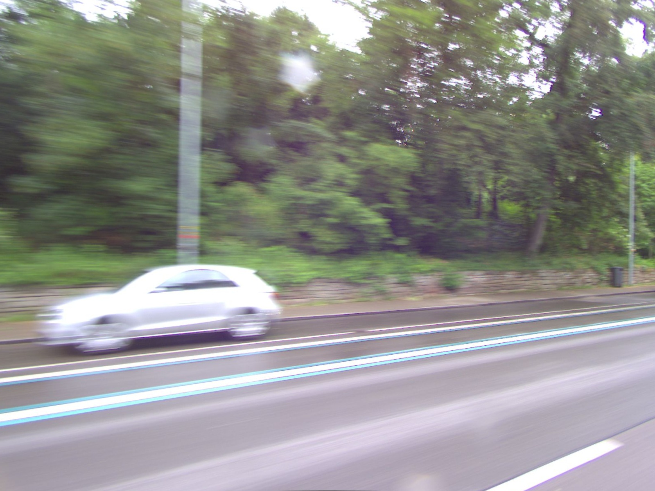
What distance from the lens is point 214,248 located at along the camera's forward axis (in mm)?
11557

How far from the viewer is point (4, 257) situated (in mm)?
9461

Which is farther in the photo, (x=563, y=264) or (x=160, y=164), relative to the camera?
(x=563, y=264)

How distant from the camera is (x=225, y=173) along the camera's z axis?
11372 mm

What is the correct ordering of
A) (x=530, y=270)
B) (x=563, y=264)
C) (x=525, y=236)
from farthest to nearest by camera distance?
(x=525, y=236) → (x=563, y=264) → (x=530, y=270)

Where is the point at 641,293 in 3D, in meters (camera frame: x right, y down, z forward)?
(13.32, 1.97, 16.92)

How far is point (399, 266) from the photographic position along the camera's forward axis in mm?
14746

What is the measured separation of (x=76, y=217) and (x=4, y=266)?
3.48m

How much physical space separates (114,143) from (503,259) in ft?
52.7

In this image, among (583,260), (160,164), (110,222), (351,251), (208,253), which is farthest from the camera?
(583,260)

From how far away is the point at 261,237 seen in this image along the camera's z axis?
15446 mm

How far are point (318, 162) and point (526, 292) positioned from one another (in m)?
9.84

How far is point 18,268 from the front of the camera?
9.05 meters

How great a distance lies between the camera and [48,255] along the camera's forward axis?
33.3ft

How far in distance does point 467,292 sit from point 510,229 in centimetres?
1101

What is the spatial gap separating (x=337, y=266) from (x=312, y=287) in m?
1.56

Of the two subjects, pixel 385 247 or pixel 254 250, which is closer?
pixel 254 250

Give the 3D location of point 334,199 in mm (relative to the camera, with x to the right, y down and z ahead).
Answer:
(244, -1525, 13848)

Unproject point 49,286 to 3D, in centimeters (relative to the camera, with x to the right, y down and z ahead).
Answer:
(-649, 91, 950)

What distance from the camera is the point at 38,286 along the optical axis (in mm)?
9402

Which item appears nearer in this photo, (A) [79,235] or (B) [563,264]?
(A) [79,235]

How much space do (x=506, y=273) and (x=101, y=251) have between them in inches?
618

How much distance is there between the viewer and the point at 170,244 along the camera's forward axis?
1183 cm
